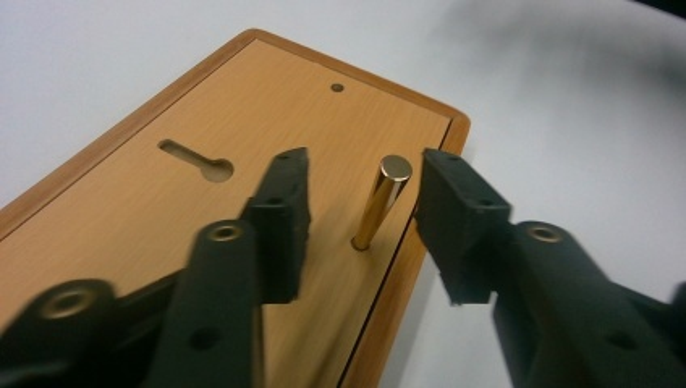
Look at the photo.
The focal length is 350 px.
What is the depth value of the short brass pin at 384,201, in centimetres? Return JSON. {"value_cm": 10.6}
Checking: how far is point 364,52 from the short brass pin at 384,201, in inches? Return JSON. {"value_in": 6.0}
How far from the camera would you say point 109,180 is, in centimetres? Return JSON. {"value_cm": 14.0}
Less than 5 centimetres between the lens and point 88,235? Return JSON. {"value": false}
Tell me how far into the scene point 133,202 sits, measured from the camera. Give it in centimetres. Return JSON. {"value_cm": 13.6}
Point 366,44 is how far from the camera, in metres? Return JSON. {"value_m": 0.232}
